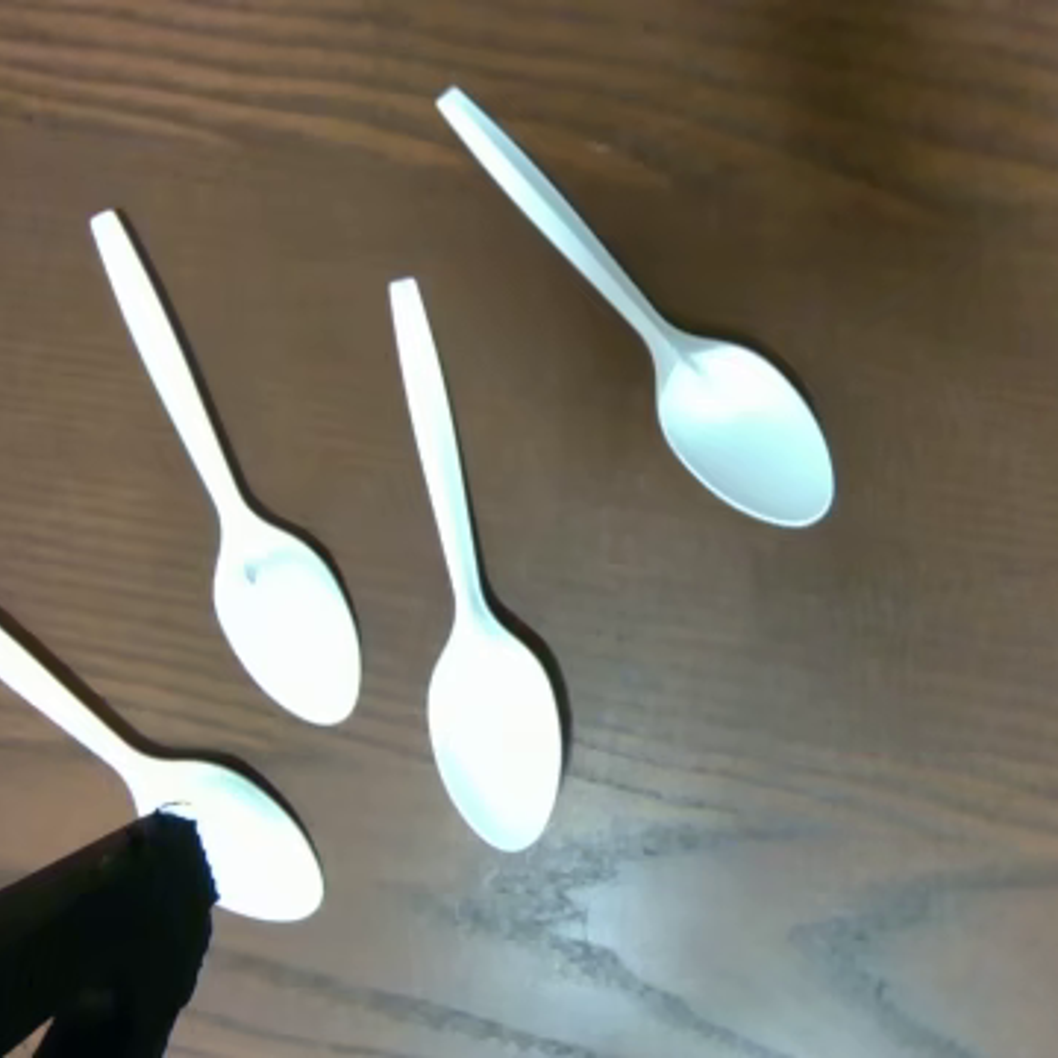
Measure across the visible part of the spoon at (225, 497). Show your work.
Real size ≈ 16.7 cm
Opposite edges: (91, 229), (337, 720)
Size in pixels = √((337 - 91)² + (720 - 229)²) = 549 px
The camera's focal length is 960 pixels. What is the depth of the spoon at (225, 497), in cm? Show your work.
Depth = focal length × real size / size in pixels = 960 × 16.7 / 549 = 29.2 cm
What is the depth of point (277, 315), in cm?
28.6
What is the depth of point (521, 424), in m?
0.282
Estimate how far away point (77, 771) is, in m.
0.288
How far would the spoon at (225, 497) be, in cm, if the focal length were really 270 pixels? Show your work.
Depth = focal length × real size / size in pixels = 270 × 16.7 / 549 = 8.2 cm
